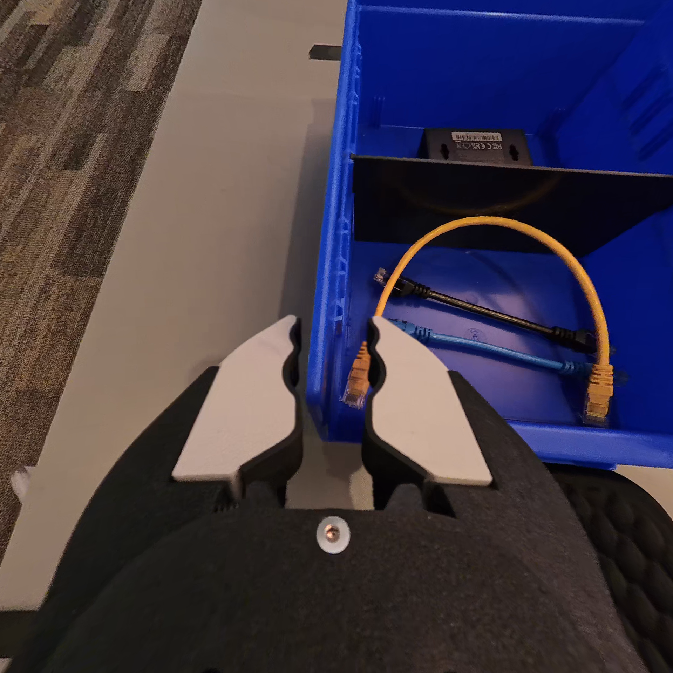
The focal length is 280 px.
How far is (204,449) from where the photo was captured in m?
0.067

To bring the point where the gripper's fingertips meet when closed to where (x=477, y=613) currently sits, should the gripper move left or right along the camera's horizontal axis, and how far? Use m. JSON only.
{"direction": "right", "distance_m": 0.022}

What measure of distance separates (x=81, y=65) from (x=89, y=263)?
1.193 metres

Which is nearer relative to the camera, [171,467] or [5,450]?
[171,467]

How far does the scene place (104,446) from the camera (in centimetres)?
18.1

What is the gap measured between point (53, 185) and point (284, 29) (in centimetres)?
143.5

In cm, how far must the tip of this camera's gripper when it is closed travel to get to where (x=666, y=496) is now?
23.3

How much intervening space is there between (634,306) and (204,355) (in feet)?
0.946

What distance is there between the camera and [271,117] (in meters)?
0.273

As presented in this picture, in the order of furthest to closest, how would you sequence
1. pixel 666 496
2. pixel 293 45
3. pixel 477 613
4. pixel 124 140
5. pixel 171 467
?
pixel 124 140 → pixel 293 45 → pixel 666 496 → pixel 171 467 → pixel 477 613

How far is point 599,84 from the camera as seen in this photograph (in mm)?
221

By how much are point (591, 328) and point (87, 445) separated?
1.166 ft

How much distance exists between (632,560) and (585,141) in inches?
11.43

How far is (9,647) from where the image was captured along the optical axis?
0.149m

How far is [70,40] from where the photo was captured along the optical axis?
58.24 inches

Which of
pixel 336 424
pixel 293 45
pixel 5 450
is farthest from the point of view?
pixel 5 450

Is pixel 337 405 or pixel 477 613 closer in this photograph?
pixel 477 613

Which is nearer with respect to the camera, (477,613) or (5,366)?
(477,613)

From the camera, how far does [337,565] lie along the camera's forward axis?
0.150 feet

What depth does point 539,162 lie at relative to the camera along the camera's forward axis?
0.252 metres

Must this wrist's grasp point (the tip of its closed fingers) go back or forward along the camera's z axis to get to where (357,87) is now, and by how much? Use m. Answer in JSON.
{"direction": "forward", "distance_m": 0.048}

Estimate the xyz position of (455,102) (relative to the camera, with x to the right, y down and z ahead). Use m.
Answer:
(0.103, -0.203, 0.245)

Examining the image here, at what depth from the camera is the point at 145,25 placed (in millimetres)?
1516

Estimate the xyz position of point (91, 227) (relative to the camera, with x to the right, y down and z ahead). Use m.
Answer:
(-0.959, -0.427, 1.105)

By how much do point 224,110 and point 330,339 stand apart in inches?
11.50

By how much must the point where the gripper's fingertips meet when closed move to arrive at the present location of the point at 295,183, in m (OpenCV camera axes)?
(-0.035, -0.127, 0.105)

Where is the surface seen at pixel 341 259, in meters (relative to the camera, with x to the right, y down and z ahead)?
(0.002, -0.035, 0.128)
